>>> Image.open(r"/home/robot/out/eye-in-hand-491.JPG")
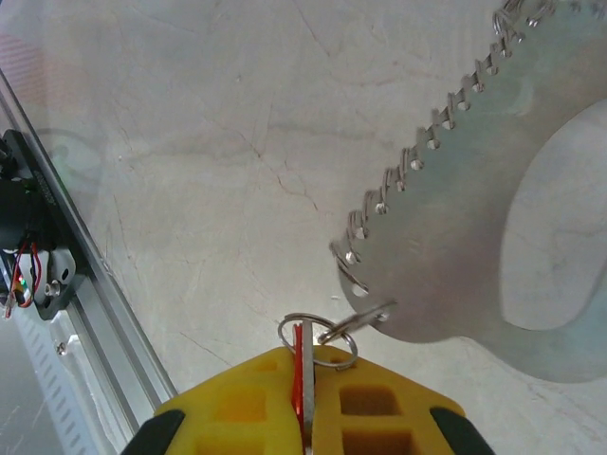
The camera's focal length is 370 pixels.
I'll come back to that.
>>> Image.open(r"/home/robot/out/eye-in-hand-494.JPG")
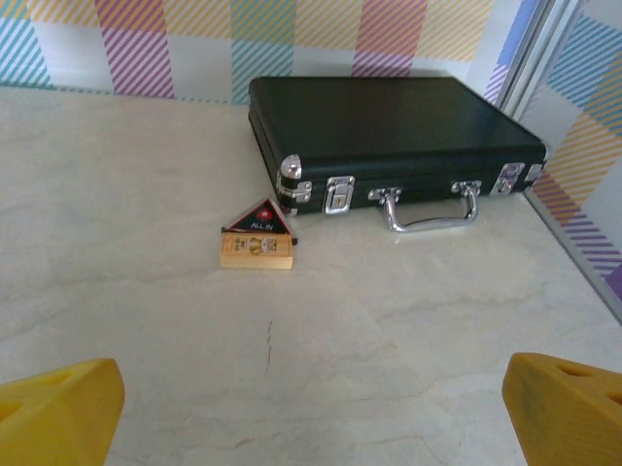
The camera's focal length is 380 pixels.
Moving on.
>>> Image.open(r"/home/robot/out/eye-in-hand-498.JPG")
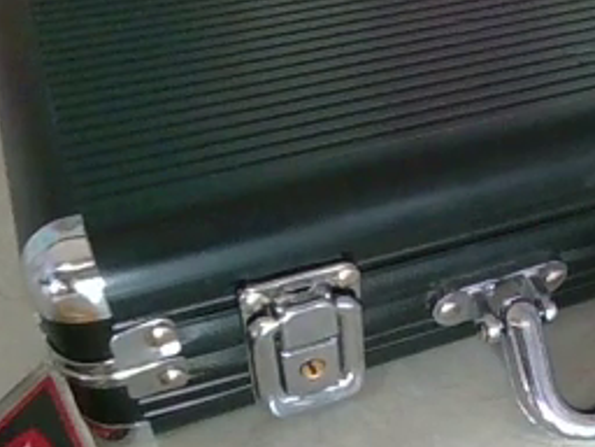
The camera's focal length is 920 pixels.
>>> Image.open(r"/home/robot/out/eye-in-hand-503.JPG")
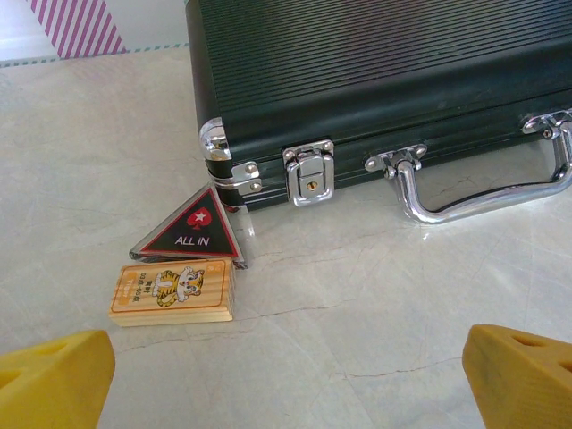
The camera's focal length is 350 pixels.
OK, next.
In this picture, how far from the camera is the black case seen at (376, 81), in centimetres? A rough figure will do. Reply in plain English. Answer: Approximately 18 cm.
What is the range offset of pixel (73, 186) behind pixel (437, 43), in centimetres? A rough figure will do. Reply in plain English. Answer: Close to 6 cm.
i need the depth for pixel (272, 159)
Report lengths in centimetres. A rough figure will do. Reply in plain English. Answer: I'd say 18 cm.
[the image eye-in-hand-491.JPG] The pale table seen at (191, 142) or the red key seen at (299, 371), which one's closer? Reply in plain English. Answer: It's the red key.
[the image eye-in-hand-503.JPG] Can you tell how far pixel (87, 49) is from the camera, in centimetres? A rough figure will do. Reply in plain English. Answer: Looks like 42 cm.
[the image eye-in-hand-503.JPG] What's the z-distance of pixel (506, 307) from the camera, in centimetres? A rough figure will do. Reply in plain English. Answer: 16 cm, roughly.
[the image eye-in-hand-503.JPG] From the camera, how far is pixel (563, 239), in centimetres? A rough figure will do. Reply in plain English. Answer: Estimated at 18 cm.
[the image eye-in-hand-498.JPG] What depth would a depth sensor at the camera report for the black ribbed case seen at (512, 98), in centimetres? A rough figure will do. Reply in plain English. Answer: The camera is 21 cm from the black ribbed case seen at (512, 98).
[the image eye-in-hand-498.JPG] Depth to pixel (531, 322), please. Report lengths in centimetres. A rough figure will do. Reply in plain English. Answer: Close to 21 cm.
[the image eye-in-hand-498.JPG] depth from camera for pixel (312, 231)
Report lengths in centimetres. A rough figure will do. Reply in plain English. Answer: 19 cm from the camera.
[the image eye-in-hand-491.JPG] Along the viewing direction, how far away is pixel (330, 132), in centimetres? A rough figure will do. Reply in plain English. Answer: Around 20 cm.
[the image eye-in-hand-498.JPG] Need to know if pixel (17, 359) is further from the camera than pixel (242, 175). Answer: Yes
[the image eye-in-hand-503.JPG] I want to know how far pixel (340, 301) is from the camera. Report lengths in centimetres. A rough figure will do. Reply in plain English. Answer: About 18 cm from the camera.
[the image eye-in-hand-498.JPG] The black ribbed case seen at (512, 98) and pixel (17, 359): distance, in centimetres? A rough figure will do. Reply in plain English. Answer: Estimated: 15 cm.
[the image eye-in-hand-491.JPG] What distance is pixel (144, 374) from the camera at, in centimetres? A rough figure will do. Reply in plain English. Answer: Its depth is about 26 cm.
